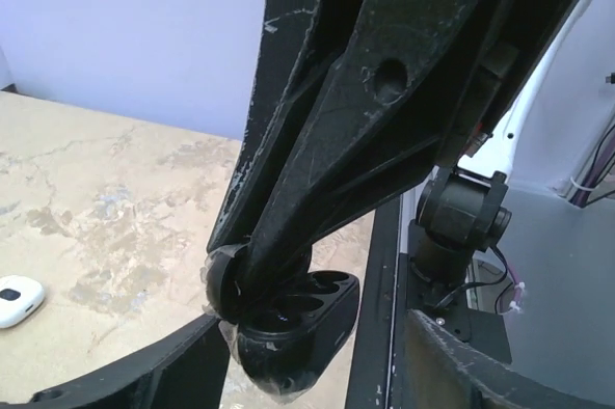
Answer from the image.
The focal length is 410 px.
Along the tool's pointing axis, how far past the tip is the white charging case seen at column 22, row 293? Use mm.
141 mm
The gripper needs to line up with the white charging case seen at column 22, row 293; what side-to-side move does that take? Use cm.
left: 28.6 cm
